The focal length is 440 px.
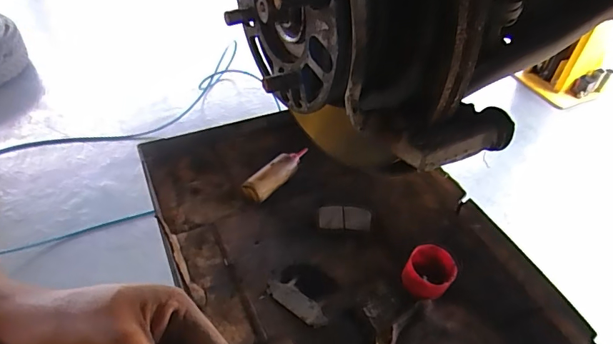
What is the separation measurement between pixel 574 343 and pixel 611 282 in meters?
1.51

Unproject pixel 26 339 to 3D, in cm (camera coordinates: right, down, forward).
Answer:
(-13.3, 8.0, 21.1)

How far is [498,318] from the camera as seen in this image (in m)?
0.62

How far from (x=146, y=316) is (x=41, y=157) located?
187.4 cm

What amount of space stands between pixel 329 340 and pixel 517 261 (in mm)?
291

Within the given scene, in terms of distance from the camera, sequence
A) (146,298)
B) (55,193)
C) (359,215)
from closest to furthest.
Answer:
(146,298), (359,215), (55,193)

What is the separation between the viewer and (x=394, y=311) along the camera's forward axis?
61.1 cm

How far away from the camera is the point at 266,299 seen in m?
0.61

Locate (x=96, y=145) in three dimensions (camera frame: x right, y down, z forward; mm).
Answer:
(-882, -109, 1862)

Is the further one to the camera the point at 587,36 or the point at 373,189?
the point at 587,36

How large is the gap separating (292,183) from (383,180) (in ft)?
0.50

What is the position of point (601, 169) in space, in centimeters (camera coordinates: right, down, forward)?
(137.1, -1.2, 206.1)

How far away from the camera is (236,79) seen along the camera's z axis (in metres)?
2.10

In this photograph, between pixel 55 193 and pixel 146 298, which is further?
pixel 55 193

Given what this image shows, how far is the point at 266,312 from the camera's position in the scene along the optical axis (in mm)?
598

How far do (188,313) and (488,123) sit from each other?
0.21m

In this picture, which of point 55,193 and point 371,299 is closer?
point 371,299

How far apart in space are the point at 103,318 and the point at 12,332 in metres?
0.04

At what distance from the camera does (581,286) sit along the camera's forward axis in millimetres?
1735

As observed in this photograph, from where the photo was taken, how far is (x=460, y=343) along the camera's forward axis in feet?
1.86

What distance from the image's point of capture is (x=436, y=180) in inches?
28.72

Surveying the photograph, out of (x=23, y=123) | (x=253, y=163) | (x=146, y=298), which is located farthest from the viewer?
(x=23, y=123)

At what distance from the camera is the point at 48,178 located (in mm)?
1741
